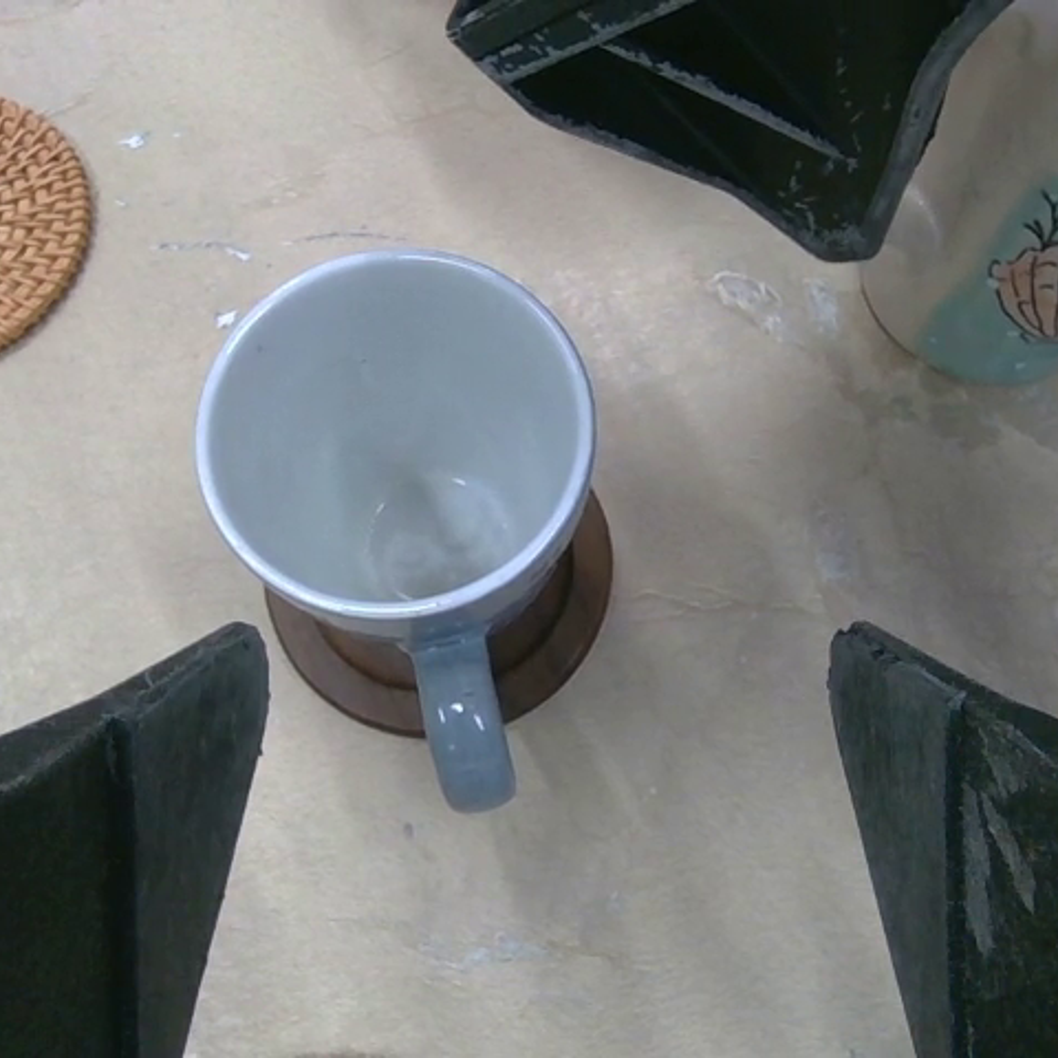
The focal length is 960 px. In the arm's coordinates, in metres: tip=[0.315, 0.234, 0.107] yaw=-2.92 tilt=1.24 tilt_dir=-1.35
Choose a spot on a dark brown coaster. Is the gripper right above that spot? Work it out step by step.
Dark brown coaster: pixel (355, 666)
Where the gripper would land: (551, 736)
Offset right in the picture ≈ -0.049 m
Offset up in the picture ≈ 0.017 m
Picture right, in the arm's axes = (cos(yaw), sin(yaw)) = (cos(-2.92), sin(-2.92)) = (-0.976, -0.220)
Picture up, in the arm's axes = (-sin(yaw), cos(yaw)) = (0.220, -0.976)
Move = offset right · picture right + offset up · picture up = -0.049 · (-0.976, -0.220) + 0.017 · (0.220, -0.976) = (0.052, -0.006) m
New position = tip + move = (0.315, 0.234) + (0.052, -0.006) = (0.367, 0.228) m
Length of the move = √(0.052² + (-0.006)²) = 0.052 m
Lined up (within 0.02 m)? 0.052 ≥ 0.02, so no
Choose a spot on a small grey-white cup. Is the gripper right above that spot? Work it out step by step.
Small grey-white cup: pixel (393, 419)
Where the gripper would land: (551, 736)
Offset right in the picture ≈ -0.036 m
Offset up in the picture ≈ 0.066 m
Picture right, in the arm's axes = (cos(yaw), sin(yaw)) = (cos(-2.92), sin(-2.92)) = (-0.976, -0.220)
Picture up, in the arm's axes = (-sin(yaw), cos(yaw)) = (0.220, -0.976)
Move = offset right · picture right + offset up · picture up = -0.036 · (-0.976, -0.220) + 0.066 · (0.220, -0.976) = (0.050, -0.056) m
New position = tip + move = (0.315, 0.234) + (0.050, -0.056) = (0.365, 0.178) m
Length of the move = √(0.050² + (-0.056)²) = 0.075 m
Lined up (within 0.02 m)? 0.075 ≥ 0.02, so no
